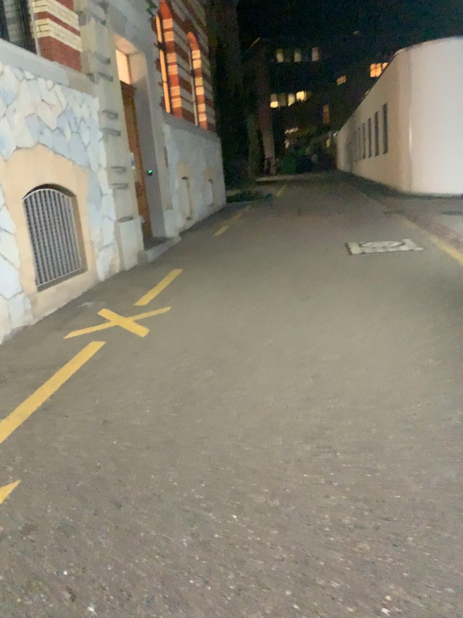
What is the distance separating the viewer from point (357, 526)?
6.97ft

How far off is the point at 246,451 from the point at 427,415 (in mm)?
1077

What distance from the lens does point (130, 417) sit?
3197mm

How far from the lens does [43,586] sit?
1.92 meters

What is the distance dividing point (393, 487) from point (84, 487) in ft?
4.82

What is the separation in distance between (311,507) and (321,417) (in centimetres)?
82

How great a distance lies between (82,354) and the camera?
429cm

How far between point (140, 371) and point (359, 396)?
1.62m

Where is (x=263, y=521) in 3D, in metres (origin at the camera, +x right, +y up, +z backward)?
(0.14, -0.93, -2.19)

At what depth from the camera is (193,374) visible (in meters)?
3.79

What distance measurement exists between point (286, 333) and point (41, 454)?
2.30 m

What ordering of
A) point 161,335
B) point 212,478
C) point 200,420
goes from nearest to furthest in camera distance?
point 212,478
point 200,420
point 161,335

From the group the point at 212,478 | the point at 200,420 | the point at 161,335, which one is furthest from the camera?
the point at 161,335

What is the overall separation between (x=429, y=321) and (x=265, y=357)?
1572 mm

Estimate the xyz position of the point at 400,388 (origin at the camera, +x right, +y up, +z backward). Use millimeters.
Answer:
(1091, -555, -3312)

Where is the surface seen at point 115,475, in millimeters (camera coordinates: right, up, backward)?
(-579, -875, -2604)

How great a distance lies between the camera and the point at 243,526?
7.12 ft

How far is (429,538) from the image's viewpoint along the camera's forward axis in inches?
80.2

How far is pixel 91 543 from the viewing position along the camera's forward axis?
2.14 meters

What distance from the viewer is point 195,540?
2109mm

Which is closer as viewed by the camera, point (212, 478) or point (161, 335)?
point (212, 478)
